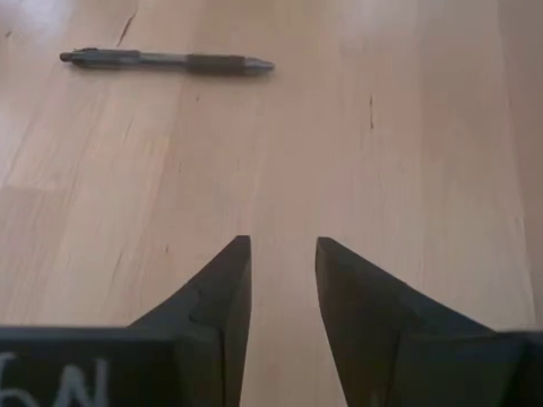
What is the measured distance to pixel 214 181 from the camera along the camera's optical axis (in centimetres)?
20.0

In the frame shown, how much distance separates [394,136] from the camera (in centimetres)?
20.6

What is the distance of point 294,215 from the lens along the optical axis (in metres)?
0.192

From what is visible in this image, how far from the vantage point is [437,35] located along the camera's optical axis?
230 mm

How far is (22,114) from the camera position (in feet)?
0.727

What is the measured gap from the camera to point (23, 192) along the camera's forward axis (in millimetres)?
202

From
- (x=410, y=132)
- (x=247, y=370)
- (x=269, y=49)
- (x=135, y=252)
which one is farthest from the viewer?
(x=269, y=49)

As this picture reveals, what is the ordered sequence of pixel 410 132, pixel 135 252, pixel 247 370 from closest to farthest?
pixel 247 370 → pixel 135 252 → pixel 410 132

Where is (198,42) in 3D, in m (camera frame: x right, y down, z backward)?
(-0.048, -0.106, -0.237)

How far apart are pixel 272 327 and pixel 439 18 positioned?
21.2 centimetres

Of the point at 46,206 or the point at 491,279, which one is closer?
the point at 491,279

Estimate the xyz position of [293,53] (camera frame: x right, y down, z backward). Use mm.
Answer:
(13, -94, -230)

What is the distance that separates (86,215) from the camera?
7.68 inches

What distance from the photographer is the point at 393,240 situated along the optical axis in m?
0.185

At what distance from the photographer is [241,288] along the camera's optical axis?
0.247 feet

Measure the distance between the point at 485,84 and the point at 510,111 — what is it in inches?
0.82

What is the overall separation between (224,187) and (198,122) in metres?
0.045

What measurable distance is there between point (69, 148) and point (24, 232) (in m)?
0.054

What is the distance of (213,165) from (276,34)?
10.0 centimetres

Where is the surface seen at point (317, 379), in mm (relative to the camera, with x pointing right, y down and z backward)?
(20, 78, -164)

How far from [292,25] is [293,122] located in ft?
0.243

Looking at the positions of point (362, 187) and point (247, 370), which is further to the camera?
point (362, 187)
